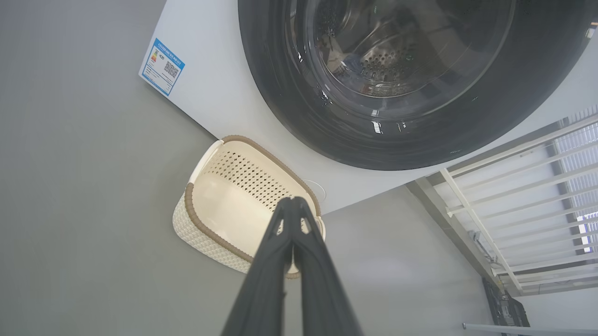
Q1. Looking at this photo, what's the depth of the point at [167, 139]? In cm, please.
A1. Roughly 52.7cm.

Q2. Guess how far the point at [315, 194] is from the lens. In cm, please.
A2. Roughly 64.4cm.

Q3. distance camera the point at [351, 191]
In cm, please.
A3. Roughly 61.4cm.

Q4. Give me the depth of the point at [53, 154]. In cm, please.
A4. Roughly 36.5cm.

Q5. Of the two, the point at [508, 72] and the point at [91, 190], which is closest to the camera?
A5. The point at [508, 72].

Q6. Now find how far the point at [351, 191] is from the point at [167, 139]. In cm, please.
A6. Roughly 47.4cm.

Q7. How far away from the viewer does the point at [208, 250] sit? In cm, please.
A7. Roughly 39.8cm.

